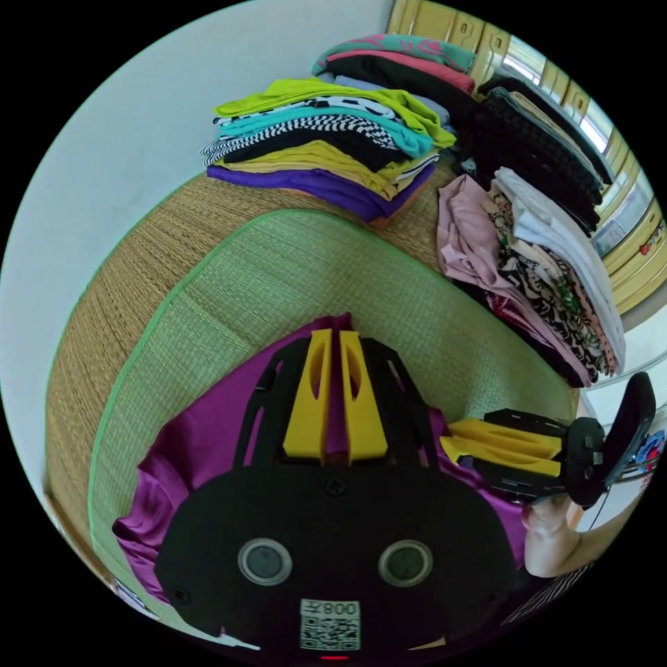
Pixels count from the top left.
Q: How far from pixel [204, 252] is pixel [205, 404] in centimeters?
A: about 18.9 centimetres
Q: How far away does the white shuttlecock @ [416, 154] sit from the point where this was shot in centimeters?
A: The camera can't see the white shuttlecock from here.
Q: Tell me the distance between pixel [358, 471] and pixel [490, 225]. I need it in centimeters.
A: about 36.9 centimetres
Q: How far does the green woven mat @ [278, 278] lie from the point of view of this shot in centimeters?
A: about 20.3 centimetres
